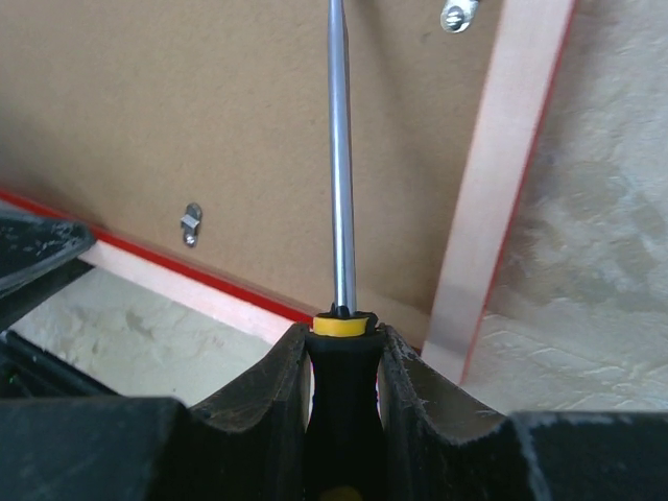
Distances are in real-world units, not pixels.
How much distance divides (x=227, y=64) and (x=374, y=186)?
6.9 centimetres

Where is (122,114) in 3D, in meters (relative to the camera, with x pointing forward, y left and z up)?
(0.198, 0.091, 0.059)

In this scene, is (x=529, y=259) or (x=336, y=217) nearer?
(x=336, y=217)

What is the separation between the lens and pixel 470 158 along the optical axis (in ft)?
0.414

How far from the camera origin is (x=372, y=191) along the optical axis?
0.536 ft

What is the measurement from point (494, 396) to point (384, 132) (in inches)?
4.24

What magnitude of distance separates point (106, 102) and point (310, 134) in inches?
4.05

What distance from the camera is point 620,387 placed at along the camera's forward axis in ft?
0.482

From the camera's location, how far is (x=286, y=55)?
0.152m

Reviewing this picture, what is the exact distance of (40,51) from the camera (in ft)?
0.690

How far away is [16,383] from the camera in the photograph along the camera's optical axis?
35.6 cm

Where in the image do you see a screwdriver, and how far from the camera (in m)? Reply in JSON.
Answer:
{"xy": [344, 209], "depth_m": 0.121}

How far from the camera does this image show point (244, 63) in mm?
161

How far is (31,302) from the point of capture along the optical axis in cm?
23.8

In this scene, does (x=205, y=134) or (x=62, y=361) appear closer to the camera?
(x=205, y=134)

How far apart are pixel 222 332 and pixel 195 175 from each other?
8.7 centimetres

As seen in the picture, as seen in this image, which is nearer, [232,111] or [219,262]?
[232,111]

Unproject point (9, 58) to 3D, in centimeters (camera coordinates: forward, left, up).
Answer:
(22.3, 15.5, 9.2)
